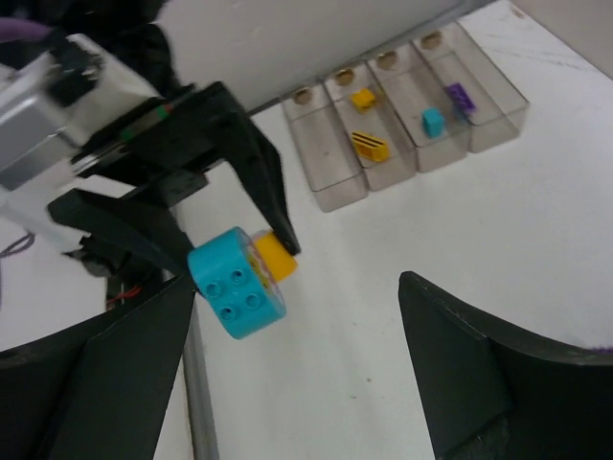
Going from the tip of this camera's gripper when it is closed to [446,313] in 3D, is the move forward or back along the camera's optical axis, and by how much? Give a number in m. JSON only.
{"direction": "back", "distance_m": 0.051}

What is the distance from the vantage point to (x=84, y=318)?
62.7 cm

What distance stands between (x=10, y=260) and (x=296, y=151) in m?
0.623

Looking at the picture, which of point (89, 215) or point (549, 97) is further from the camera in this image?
point (549, 97)

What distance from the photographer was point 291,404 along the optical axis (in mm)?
466

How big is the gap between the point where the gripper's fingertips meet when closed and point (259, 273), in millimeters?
76

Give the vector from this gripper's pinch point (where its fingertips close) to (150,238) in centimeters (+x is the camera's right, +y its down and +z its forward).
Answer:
(-9.3, -1.6, 8.7)

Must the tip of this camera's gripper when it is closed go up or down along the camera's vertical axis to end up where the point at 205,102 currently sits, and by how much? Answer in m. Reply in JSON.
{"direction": "up", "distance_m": 0.085}

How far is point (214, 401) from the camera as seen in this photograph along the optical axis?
0.498 metres

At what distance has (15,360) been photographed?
6.9 cm

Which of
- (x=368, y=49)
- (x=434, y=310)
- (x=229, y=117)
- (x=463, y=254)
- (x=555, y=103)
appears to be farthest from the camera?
(x=368, y=49)

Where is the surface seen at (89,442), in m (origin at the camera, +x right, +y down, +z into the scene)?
(-0.047, 0.045, 0.080)

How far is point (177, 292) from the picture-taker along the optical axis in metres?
0.133

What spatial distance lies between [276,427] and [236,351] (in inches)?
4.53

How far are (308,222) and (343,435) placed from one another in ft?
0.965

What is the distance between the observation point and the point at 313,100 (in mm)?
683

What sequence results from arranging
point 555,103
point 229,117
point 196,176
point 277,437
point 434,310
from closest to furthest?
point 434,310
point 229,117
point 196,176
point 277,437
point 555,103

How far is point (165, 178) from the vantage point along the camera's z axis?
24.4 cm

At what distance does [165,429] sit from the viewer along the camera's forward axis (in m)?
0.498

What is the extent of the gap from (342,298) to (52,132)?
41.5 centimetres

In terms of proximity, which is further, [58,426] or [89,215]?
[89,215]

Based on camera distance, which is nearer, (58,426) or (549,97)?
(58,426)

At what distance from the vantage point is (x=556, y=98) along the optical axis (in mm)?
557

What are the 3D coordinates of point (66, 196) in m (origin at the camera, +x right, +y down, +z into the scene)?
(-0.128, -0.019, 0.198)

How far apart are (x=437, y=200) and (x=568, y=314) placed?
0.211 m

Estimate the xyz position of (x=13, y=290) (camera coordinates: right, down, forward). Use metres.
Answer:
(-0.560, 0.110, 0.711)
